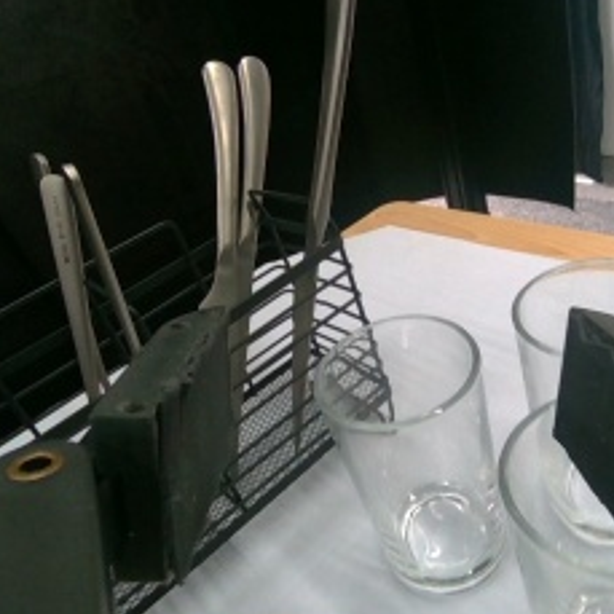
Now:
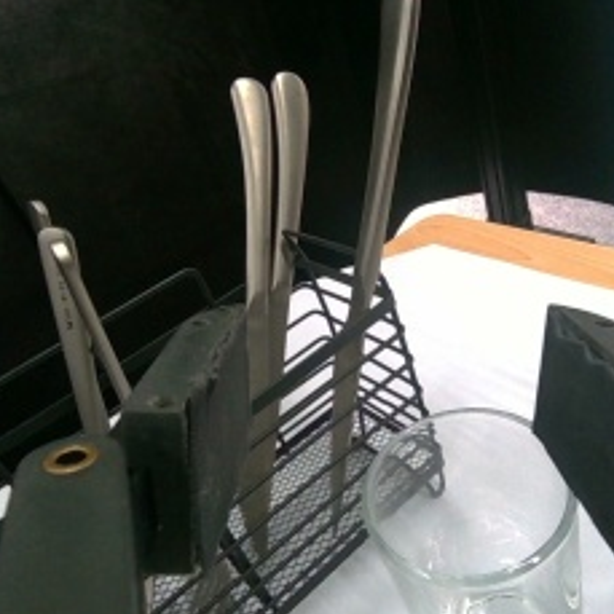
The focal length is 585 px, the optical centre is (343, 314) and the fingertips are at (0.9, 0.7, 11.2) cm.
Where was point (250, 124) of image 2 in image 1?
[219, 100]
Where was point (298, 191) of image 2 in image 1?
[262, 157]
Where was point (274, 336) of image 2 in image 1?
[242, 281]
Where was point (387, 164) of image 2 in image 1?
[333, 123]
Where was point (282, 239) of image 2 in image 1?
[248, 200]
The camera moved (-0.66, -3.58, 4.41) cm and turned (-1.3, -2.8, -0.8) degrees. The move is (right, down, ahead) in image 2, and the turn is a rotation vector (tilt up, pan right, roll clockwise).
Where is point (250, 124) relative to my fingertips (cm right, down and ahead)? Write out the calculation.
Match in image 1: (219, 100)
Lens distortion: small
Corrected for the turn = (219, 100) rotated by (1.3, 2.8, 0.8) degrees = (251, 85)
Parallax in y = 85 − 124 = -39 px
Pixels from centre = 85 − 314 = -229 px
Depth = (focal length × move down − pixels from centre × move ahead) / parallax = (585 × (-3.58) − (-229) × 4.41) / (-39) = (-2094.3 − (-1009.89)) / (-39) = -1084.41 / (-39) = 27.8 cm
Right of the camera = (x − centre x) × depth / focal length = (250 − 343) × 27.8 / 585 = -4.4 cm
Down from the camera = (y − centre y) × depth / focal length = (124 − 314) × 27.8 / 585 = -9.0 cm
From the fingertips = (right, down, depth) − fingertips = (-4.4, -9.0, 27.8) − (0.9, 0.7, 11.2) = (-5.3, -9.7, 16.6) cm
Is that point where the fingertips would close? no
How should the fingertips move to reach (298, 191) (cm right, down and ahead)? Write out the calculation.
Match in image 1: (262, 157)
Lens distortion: small
Corrected for the turn = (262, 157) rotated by (1.3, 2.8, 0.8) degrees = (293, 143)
Parallax in y = 143 − 191 = -48 px
Pixels from centre = 143 − 314 = -171 px
Depth = (focal length × move down − pixels from centre × move ahead) / parallax = (585 × (-3.58) − (-171) × 4.41) / (-48) = (-2094.3 − (-754.11)) / (-48) = -1340.19 / (-48) = 27.9 cm
Right of the camera = (x − centre x) × depth / focal length = (298 − 343) × 27.9 / 585 = -2.1 cm
Down from the camera = (y − centre y) × depth / focal length = (191 − 314) × 27.9 / 585 = -5.9 cm
From the fingertips = (right, down, depth) − fingertips = (-2.1, -5.9, 27.9) − (0.9, 0.7, 11.2) = (-3.0, -6.6, 16.7) cm
Is that point where the fingertips would close? no
